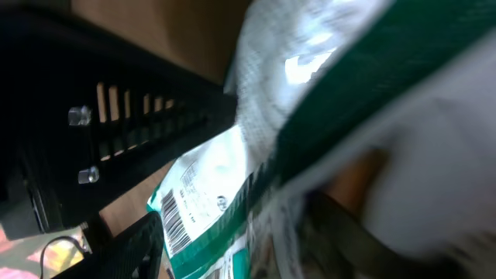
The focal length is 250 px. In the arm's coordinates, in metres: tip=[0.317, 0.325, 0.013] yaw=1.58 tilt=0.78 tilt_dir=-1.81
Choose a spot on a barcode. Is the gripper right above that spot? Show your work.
Barcode: at (171, 224)
Where the gripper would land: (284, 206)
Gap right in the image ≈ -0.088 m
Gap up in the image ≈ -0.045 m
Image right, in the arm's axes = (cos(yaw), sin(yaw)) = (cos(1.58), sin(1.58)) = (-0.009, 1.000)
Image up, in the arm's axes = (-sin(yaw), cos(yaw)) = (-1.000, -0.009)
Move = gap right × image right + gap up × image up = -0.088 × (-0.009, 1.000) + (-0.045) × (-1.000, -0.009) = (0.046, -0.088) m
Goal = tip + move = (0.317, 0.325) + (0.046, -0.088) = (0.363, 0.237) m
Length of the move = √(0.046² + (-0.088)²) = 0.099 m
Lined up (within 0.02 m)? 0.099 ≥ 0.02, so no
